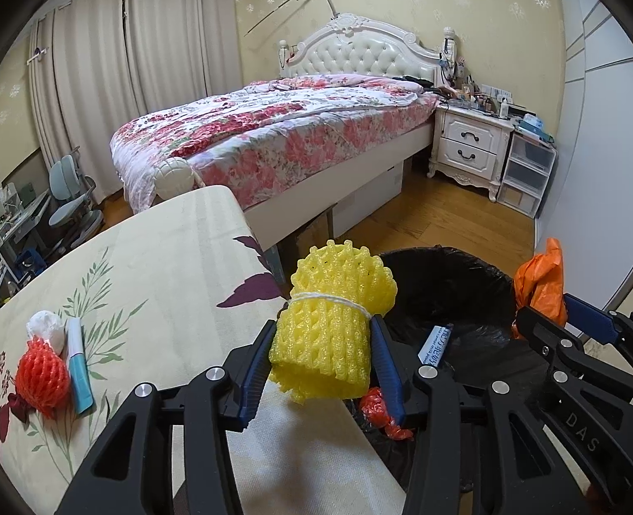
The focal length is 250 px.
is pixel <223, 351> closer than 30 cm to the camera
Yes
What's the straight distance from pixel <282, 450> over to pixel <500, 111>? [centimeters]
Around 200.6 cm
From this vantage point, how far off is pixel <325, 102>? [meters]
Around 0.843 m
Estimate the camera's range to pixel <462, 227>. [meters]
Around 1.226 m
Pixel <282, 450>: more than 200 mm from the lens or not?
No
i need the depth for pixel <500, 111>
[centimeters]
Around 118.2 cm
